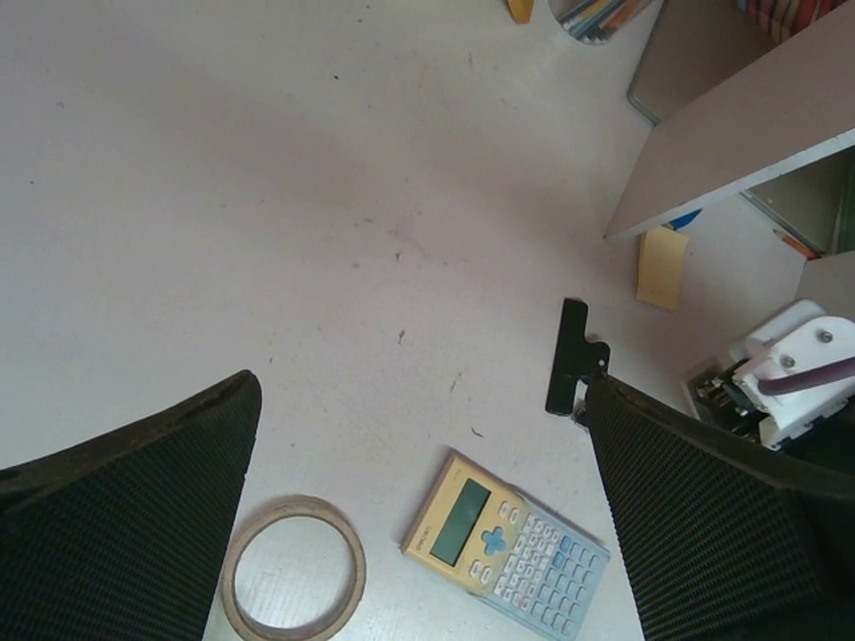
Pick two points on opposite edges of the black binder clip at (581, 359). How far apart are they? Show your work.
True size ≈ 4.6 cm
Edge pixels: (555, 355), (609, 364)
Apparent size = √((609 − 555)² + (364 − 355)²) = 55 px
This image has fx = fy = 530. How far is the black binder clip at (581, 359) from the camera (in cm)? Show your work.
Depth = focal length × true size / apparent size = 530 × 4.6 / 55 = 44.3 cm
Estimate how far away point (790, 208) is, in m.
0.573
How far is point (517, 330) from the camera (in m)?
0.440
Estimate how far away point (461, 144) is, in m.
0.447
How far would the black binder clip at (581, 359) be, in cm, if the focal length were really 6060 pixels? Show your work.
Depth = focal length × true size / apparent size = 6060 × 4.6 / 55 = 506.8 cm
